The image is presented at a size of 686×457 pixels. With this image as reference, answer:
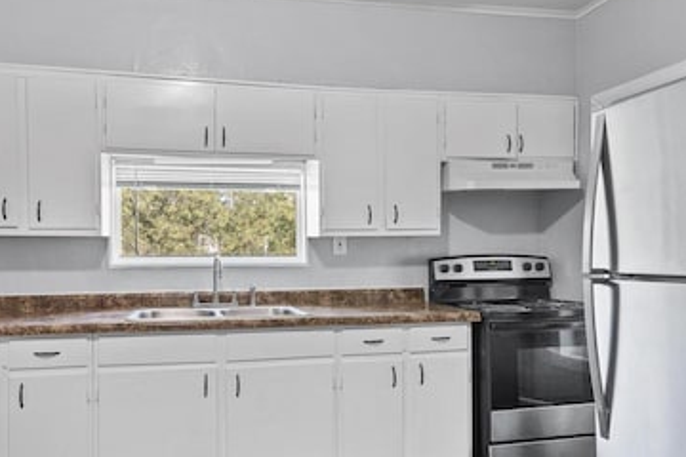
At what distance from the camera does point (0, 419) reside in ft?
7.90

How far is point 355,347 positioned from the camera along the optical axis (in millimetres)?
2987

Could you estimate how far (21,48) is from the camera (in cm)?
301

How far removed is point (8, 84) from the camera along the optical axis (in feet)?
9.25

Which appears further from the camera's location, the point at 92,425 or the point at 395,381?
the point at 395,381

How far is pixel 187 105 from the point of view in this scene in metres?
3.11

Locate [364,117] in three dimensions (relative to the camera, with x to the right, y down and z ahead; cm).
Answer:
(11, -61, 343)

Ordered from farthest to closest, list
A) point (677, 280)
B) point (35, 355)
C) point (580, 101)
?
point (580, 101)
point (35, 355)
point (677, 280)

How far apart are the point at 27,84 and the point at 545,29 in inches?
122

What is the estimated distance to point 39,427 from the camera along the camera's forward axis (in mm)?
2459

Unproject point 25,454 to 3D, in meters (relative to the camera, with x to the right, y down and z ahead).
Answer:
(-1.36, 0.97, 2.43)

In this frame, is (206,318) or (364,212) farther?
(364,212)

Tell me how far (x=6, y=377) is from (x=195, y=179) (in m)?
1.49

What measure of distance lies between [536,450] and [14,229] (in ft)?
9.29

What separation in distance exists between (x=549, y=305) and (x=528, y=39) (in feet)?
5.54

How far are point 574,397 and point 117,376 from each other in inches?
91.2

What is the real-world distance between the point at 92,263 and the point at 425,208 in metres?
1.88

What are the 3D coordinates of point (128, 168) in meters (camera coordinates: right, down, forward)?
(-1.21, -0.34, 3.32)

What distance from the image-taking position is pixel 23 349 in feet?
8.08

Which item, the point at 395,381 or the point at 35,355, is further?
the point at 395,381

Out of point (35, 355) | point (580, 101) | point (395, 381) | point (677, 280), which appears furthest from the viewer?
point (580, 101)

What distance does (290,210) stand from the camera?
144 inches

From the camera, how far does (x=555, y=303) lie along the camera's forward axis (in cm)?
366
